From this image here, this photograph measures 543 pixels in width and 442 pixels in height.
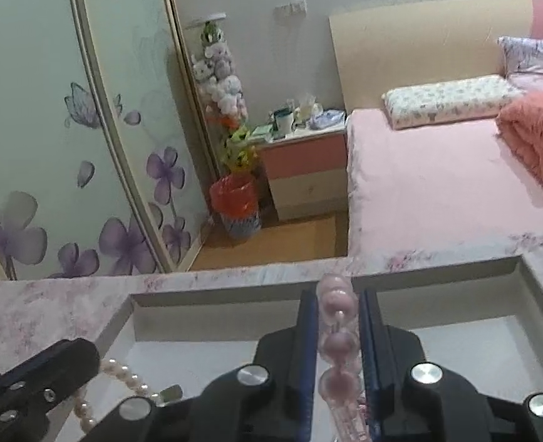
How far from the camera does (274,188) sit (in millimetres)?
2058

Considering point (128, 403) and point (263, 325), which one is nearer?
point (128, 403)

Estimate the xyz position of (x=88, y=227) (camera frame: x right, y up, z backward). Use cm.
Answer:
(-69.4, -2.8, -133.6)

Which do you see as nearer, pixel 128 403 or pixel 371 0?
pixel 128 403

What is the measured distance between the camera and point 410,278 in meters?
0.26

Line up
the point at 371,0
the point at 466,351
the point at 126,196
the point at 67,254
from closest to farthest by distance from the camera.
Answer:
1. the point at 466,351
2. the point at 67,254
3. the point at 126,196
4. the point at 371,0

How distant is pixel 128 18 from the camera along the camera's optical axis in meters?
1.59

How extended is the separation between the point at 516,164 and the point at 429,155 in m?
0.33

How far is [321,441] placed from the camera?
194mm

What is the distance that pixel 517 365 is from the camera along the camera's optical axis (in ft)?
0.62

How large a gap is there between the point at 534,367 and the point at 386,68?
1.99m

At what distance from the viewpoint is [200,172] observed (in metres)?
2.25

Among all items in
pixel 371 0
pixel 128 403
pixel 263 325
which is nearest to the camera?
pixel 128 403

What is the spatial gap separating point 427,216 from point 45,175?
3.976 feet

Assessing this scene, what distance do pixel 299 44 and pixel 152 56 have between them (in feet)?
2.67

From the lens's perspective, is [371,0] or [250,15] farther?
[250,15]

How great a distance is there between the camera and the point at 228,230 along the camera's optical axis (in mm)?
2081

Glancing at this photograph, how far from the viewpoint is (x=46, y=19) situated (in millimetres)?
1109

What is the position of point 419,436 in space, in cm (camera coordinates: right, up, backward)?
(2.7, -4.3, -6.3)

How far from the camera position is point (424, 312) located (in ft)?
0.83

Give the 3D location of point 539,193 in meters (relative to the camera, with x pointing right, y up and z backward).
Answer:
(0.739, 0.073, -0.881)

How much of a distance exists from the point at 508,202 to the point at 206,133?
1.77 meters

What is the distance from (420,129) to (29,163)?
153.4 centimetres
